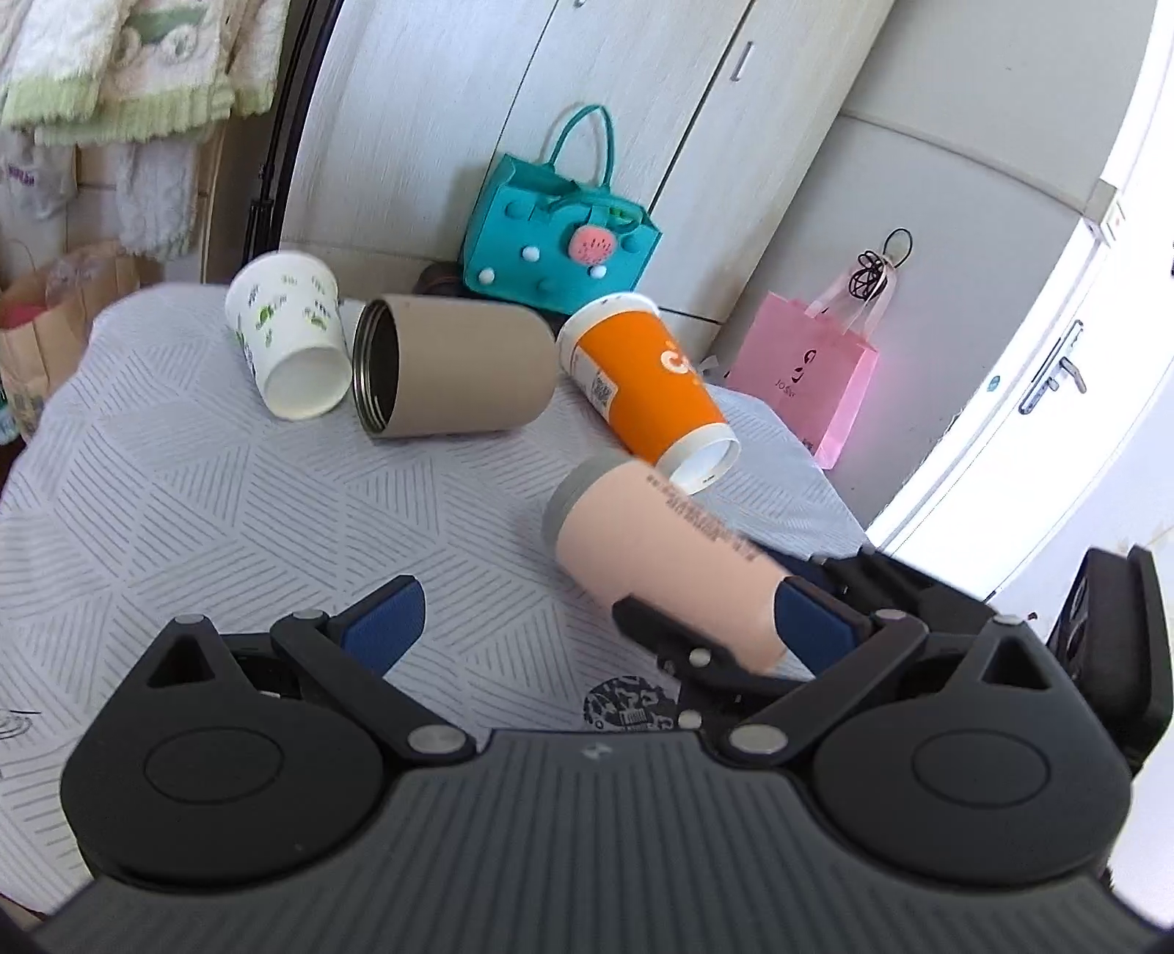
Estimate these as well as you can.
1. If someone pokes the left side of the orange cup at pixel 617,349 from the camera's perspective, does it slide closer or farther with respect to the white printed cup at pixel 287,323?
farther
2. Taking min over x of the image's centre point and the pink bag at pixel 800,359, which would be picked, the centre or the object?
the centre
3. Splitting the image with a vertical line between the orange cup at pixel 617,349 and the brown cup at pixel 438,365, is the brown cup at pixel 438,365 in the left or right part?
left
